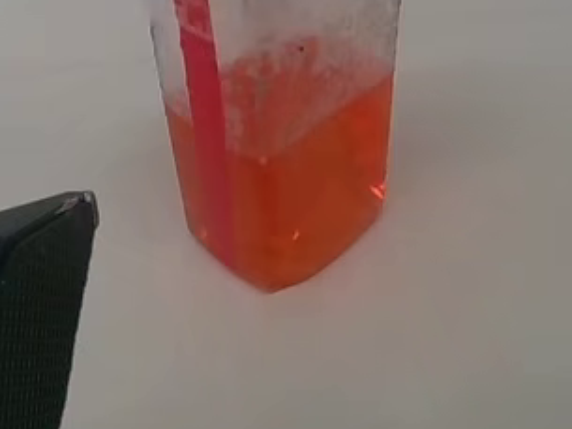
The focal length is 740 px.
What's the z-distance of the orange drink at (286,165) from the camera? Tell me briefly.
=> Its depth is about 17.9 cm.
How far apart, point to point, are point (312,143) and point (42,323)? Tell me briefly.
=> Best guess: 10.8 cm.
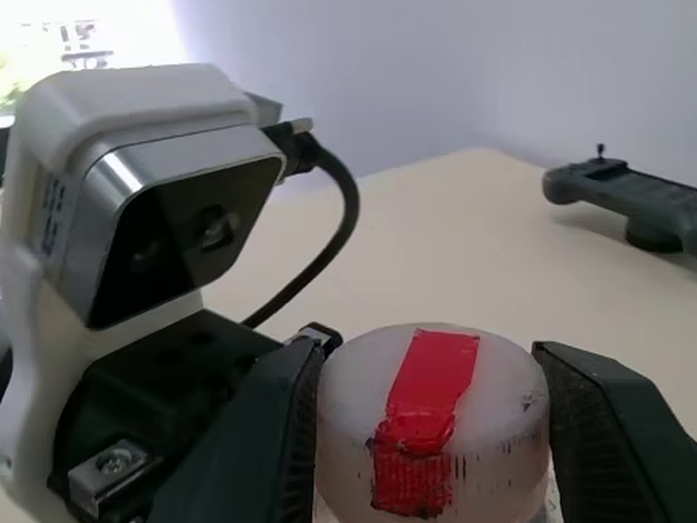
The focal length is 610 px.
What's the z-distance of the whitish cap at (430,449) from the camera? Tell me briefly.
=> Its depth is about 7.9 cm.
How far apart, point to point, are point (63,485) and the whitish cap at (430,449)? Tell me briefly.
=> Best guess: 9.6 cm.
